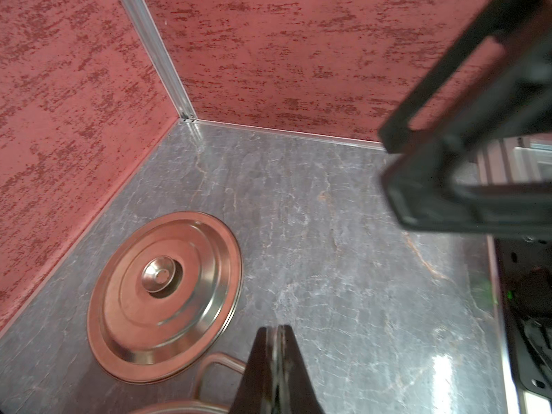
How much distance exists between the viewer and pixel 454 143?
4.6 cm

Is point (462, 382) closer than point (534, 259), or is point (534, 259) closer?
point (462, 382)

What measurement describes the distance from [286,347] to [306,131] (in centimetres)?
59.5

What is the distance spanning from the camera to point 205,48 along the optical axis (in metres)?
0.54

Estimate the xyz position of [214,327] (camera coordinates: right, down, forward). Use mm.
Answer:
(-91, 168, 346)

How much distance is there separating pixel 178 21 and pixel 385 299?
2.163 feet

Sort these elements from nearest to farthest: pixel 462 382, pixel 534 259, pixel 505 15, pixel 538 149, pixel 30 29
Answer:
pixel 505 15 < pixel 462 382 < pixel 534 259 < pixel 30 29 < pixel 538 149

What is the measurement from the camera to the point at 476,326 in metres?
0.31

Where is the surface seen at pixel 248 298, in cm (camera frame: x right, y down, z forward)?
(-4.4, 13.5, 36.7)

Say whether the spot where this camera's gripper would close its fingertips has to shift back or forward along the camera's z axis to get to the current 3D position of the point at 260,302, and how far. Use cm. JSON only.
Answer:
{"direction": "forward", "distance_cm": 26.5}

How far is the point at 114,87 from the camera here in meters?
0.51

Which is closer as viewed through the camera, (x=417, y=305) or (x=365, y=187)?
(x=417, y=305)

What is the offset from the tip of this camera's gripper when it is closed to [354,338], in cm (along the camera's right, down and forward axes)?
(10.7, 11.8, 22.3)

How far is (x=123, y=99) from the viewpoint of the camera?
537 mm

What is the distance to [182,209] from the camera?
1.577 feet

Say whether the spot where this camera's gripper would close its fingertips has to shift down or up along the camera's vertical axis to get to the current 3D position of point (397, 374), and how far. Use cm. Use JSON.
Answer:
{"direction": "down", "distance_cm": 14.6}

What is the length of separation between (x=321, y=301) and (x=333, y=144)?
319 millimetres

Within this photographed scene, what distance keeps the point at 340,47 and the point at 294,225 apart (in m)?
0.33

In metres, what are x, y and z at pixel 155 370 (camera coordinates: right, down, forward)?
(-0.168, 0.214, 0.326)

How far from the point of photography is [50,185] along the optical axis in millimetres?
440

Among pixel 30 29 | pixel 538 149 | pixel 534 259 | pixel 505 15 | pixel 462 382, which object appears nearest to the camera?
pixel 505 15

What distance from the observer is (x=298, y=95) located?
21.67 inches

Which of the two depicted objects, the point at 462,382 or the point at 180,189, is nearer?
the point at 462,382

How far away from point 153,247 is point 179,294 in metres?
0.11

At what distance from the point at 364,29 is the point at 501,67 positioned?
1.550 feet

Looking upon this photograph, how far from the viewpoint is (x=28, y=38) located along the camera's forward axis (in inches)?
14.68

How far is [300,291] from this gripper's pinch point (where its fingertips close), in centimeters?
27.8
